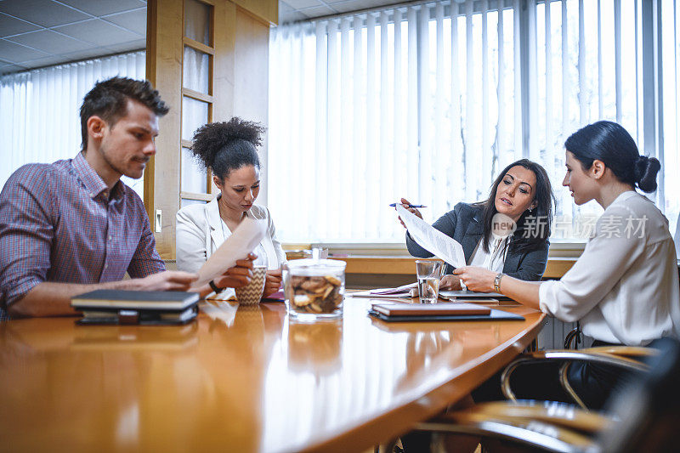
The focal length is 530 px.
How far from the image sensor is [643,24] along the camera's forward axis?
319 cm

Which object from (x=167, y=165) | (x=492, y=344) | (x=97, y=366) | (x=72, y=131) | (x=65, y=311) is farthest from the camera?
(x=72, y=131)

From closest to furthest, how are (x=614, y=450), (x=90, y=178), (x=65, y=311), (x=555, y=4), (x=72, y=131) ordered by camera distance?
(x=614, y=450)
(x=65, y=311)
(x=90, y=178)
(x=555, y=4)
(x=72, y=131)

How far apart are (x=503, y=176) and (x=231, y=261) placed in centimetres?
168

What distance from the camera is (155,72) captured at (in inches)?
111

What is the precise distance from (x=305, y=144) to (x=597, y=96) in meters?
2.04

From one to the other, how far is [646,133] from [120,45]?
400 cm

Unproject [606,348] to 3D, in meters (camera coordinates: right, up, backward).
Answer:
(0.59, -0.27, -1.17)

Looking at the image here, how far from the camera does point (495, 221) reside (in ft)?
8.23

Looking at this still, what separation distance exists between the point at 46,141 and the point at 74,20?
1.50 meters

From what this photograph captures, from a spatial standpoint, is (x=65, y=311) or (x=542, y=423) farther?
(x=65, y=311)

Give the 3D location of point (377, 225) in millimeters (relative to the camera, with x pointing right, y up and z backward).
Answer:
(273, 6, -3811)

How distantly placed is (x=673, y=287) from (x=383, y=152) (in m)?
2.46

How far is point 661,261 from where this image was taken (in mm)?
1500

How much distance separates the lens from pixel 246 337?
991 millimetres

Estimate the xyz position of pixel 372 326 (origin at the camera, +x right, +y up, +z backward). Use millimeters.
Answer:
(71, -218, -1148)

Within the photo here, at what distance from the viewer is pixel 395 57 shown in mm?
3799

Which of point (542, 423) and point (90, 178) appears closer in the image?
point (542, 423)

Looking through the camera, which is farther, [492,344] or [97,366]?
[492,344]

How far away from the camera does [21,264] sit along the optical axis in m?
1.25

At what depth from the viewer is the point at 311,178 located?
4.06 m

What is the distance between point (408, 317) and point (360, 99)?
115 inches

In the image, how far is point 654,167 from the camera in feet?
5.58
